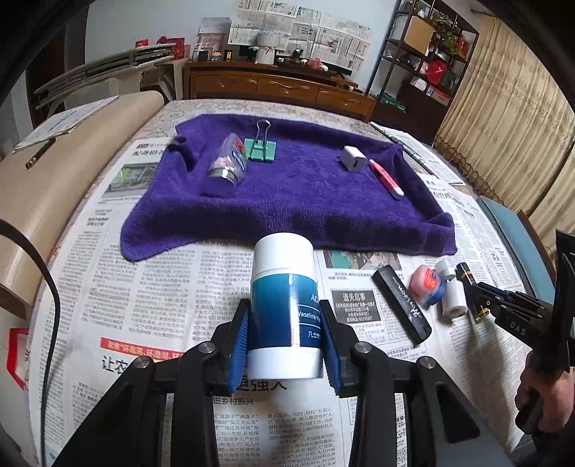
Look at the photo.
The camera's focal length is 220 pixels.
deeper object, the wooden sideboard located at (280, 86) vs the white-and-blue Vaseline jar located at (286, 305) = wooden sideboard
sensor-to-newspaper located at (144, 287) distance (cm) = 14.3
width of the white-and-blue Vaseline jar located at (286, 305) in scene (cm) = 3.1
